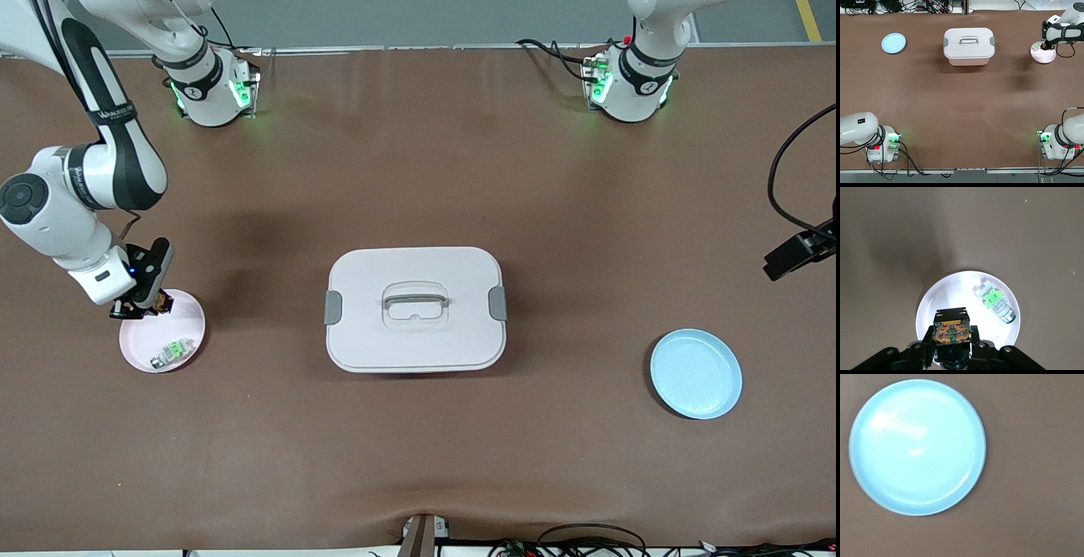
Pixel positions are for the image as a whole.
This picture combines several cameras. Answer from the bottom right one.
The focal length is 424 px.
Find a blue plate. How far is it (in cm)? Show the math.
Location: (917, 447)
Edges: (849, 447), (986, 447)
Apparent size = 986 - 849 = 137 px
True size ≈ 18.9 cm
Distance from the camera = focal length * true size / apparent size = 424 * 18.9 / 137 = 58.5 cm
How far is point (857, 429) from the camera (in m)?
0.585
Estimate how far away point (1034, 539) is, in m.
0.596
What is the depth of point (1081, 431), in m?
0.580
